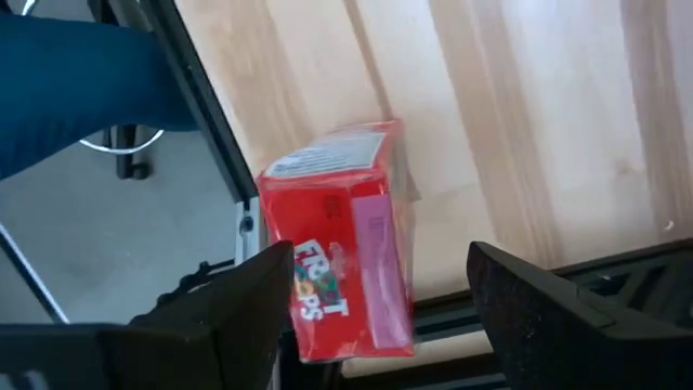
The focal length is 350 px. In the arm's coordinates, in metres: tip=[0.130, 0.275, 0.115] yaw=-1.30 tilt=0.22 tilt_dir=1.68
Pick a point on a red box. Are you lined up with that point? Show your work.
Red box: at (337, 275)
Going straight down, the gripper lands at: (382, 254)
Gap right in the picture: about -0.015 m
Gap up in the picture: about -0.009 m
Picture right, in the arm's axes = (cos(yaw), sin(yaw)) = (cos(-1.30), sin(-1.30)) = (0.267, -0.964)
Picture up, in the arm's axes = (-sin(yaw), cos(yaw)) = (0.964, 0.267)
Move = gap right * picture right + gap up * picture up = -0.015 * (0.267, -0.964) + (-0.009) * (0.964, 0.267) = (-0.013, 0.012) m
Target = tip + move = (0.130, 0.275) + (-0.013, 0.012) = (0.117, 0.287) m
Distance to move = sqrt((-0.013)^2 + 0.012^2) = 0.018 m
Lined up (within 0.02 m)? 0.018 < 0.02, so yes
